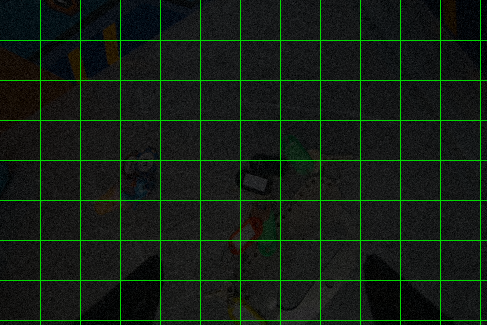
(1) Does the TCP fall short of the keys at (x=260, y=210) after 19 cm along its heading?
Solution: no
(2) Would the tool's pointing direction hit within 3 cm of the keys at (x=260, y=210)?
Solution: no
